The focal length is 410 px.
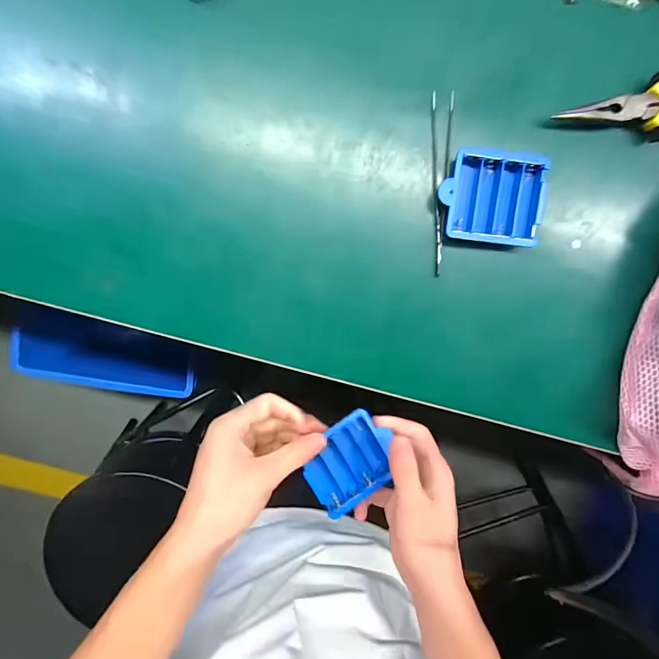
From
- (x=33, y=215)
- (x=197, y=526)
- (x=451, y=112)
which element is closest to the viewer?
(x=197, y=526)

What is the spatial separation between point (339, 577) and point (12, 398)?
6.341 feet

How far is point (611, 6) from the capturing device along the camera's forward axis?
0.960ft

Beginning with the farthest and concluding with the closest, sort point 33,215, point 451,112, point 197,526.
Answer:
point 33,215 → point 451,112 → point 197,526

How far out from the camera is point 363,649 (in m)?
0.330

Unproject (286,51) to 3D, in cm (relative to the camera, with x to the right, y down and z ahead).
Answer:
(-3.2, -20.9, 31.5)

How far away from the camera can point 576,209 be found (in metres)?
0.318

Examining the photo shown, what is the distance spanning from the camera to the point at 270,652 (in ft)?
0.921

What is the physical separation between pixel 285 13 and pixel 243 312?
22.3 cm

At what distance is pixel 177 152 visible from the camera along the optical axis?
1.068 ft

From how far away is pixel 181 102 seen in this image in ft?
1.054

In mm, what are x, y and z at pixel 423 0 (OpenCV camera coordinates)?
(66, -232, 293)

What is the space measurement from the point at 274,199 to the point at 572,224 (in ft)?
0.769

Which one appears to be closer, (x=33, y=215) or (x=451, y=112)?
(x=451, y=112)

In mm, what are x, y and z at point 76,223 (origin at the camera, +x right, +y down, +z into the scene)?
(-206, -86, 344)

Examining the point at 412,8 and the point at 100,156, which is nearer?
the point at 412,8

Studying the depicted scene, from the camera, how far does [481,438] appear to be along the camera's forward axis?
1160 millimetres

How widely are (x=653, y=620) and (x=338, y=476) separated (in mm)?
851

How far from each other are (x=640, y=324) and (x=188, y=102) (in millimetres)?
389

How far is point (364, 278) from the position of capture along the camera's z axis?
0.337 m

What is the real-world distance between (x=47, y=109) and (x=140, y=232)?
0.108 meters

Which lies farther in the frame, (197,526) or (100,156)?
(100,156)

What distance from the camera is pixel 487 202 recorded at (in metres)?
0.309
